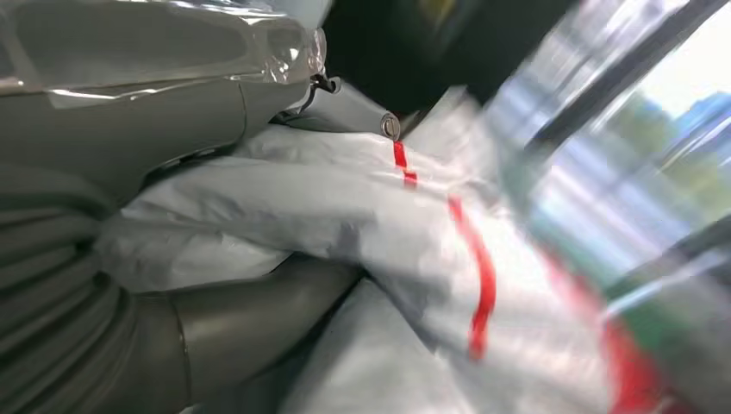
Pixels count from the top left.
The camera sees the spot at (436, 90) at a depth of 11 in.
